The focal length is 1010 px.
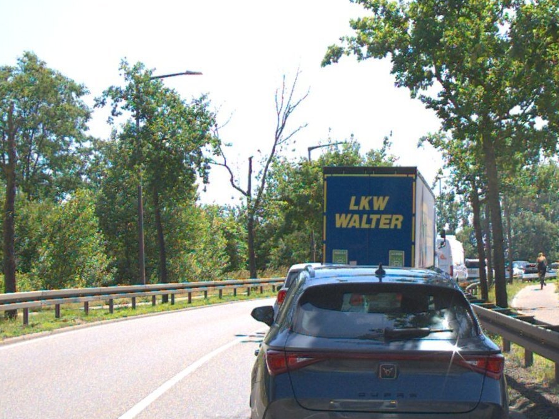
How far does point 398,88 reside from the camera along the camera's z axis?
2276 centimetres

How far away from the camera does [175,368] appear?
45.7ft

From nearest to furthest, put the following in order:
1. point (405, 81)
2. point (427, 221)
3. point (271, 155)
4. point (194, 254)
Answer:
point (405, 81), point (427, 221), point (271, 155), point (194, 254)

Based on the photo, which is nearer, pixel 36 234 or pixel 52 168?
pixel 36 234

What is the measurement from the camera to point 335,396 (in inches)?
233

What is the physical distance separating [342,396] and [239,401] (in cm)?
506

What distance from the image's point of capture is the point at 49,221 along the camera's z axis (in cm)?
4838

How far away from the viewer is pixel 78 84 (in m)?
59.9

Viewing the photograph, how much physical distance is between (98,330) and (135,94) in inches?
578

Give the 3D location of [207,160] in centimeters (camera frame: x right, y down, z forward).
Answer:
(-259, -167, 3658)

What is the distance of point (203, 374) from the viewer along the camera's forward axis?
13193mm

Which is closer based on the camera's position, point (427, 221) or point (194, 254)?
point (427, 221)

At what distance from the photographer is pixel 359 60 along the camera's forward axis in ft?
73.1

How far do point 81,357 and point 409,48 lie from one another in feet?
30.5

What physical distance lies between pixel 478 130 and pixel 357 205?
6.63 meters

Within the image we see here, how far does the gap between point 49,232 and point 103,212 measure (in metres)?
4.20

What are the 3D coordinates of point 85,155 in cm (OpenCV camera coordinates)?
(-1143, -299, 6038)

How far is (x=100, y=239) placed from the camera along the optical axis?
44960 millimetres

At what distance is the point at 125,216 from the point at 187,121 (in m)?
12.6

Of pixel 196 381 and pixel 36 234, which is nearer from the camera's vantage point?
pixel 196 381

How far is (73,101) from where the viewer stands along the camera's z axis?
60.4m

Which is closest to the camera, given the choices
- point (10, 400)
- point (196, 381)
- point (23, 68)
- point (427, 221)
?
point (10, 400)

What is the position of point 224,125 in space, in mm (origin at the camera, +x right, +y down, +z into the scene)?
(-2373, -3434, 43881)
